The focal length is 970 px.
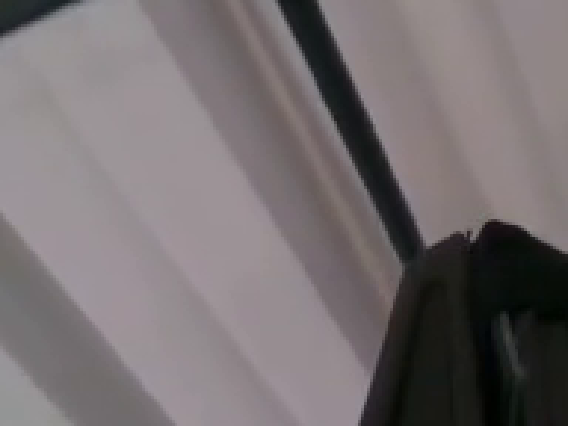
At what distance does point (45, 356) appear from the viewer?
49.49 inches

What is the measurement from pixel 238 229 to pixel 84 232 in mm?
176

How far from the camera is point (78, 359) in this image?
127.0cm

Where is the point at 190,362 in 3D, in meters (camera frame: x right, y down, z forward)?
(-0.120, 0.199, 1.290)

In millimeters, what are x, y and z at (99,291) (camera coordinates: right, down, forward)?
(-222, 97, 1206)

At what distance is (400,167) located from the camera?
1126 millimetres

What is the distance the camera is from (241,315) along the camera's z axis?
124.0 cm

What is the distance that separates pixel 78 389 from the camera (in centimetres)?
129.6

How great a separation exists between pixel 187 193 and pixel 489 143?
352 mm

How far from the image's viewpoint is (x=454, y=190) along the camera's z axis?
3.768ft

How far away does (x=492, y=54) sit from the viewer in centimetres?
104.4

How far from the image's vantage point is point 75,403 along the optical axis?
4.303 feet

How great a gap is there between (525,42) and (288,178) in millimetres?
307

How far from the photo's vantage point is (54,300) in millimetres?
1211

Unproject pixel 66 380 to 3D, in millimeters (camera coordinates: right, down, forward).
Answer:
(-281, 220, 1286)
